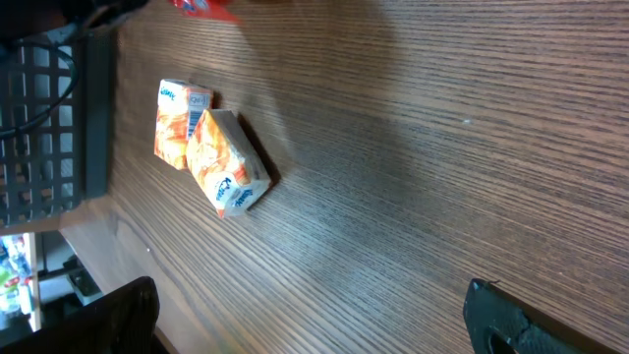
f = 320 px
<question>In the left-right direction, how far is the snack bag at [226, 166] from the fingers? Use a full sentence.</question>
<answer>To line the gripper up with the snack bag at [226, 166], it needs to move 2.4 inches to the left.</answer>
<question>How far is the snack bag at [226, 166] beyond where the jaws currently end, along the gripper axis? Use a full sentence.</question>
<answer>The axial distance from the jaws to the snack bag at [226, 166] is 5.5 inches.</answer>
